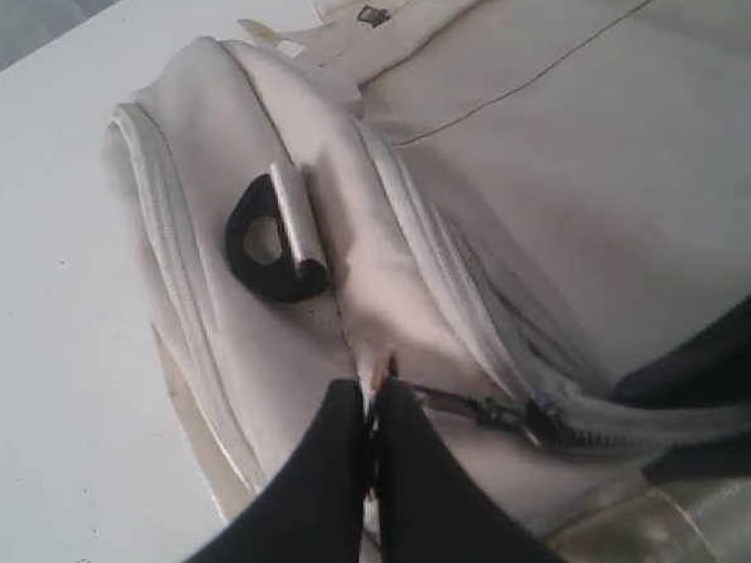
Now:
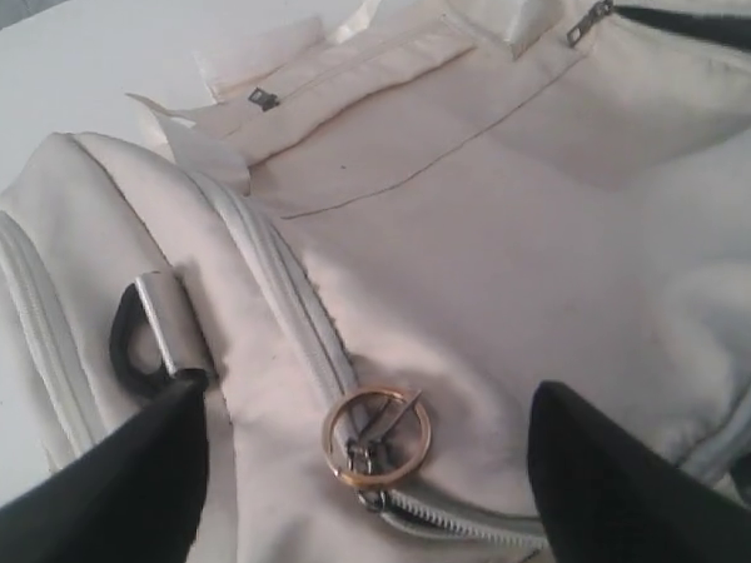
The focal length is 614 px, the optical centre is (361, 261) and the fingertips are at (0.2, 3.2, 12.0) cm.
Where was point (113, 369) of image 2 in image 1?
[227, 255]
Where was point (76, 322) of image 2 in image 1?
[196, 207]
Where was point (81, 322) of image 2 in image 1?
[201, 208]
